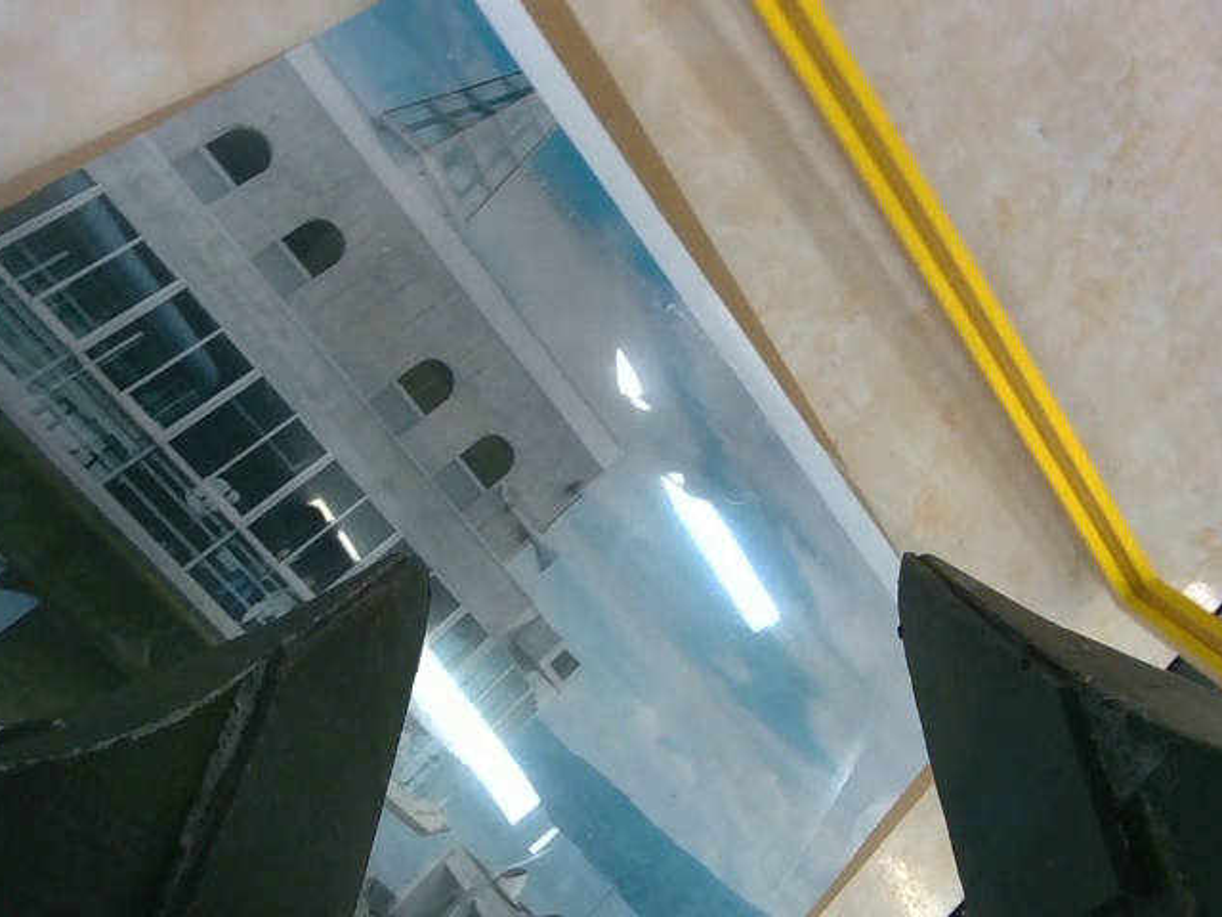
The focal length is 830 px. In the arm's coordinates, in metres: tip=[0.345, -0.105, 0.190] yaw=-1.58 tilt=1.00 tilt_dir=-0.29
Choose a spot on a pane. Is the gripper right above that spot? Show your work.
Pane: pixel (165, 333)
Where the gripper would land: (477, 539)
Error right in the image ≈ -0.103 m
Error up in the image ≈ 0.067 m
Image right, in the arm's axes = (cos(yaw), sin(yaw)) = (cos(-1.58), sin(-1.58)) = (-0.009, -1.000)
Image up, in the arm's axes = (-sin(yaw), cos(yaw)) = (1.000, -0.009)
Move = error right * image right + error up * image up = -0.103 * (-0.009, -1.000) + 0.067 * (1.000, -0.009) = (0.068, 0.102) m
New position = tip + move = (0.345, -0.105) + (0.068, 0.102) = (0.413, -0.003) m
Distance to move = sqrt(0.068^2 + 0.102^2) = 0.123 m
Lined up (within 0.02 m)? 0.123 >= 0.02, so no
